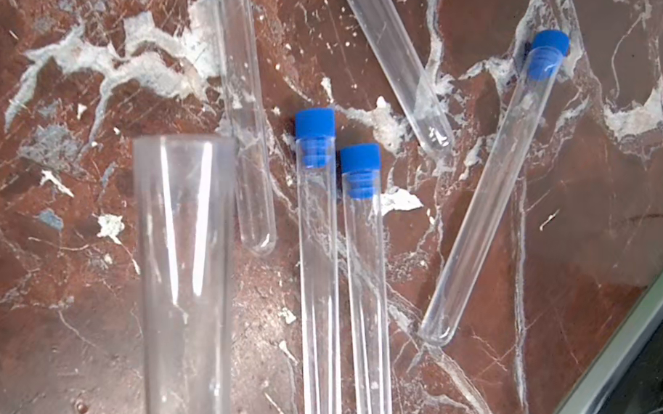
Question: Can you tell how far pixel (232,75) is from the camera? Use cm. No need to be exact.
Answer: 19

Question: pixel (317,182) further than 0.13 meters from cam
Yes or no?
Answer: Yes.

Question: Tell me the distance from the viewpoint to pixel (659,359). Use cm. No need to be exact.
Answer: 35

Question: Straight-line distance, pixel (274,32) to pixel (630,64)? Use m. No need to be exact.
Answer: 0.24

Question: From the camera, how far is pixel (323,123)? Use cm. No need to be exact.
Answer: 20

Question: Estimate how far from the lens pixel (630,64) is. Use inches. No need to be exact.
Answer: 14

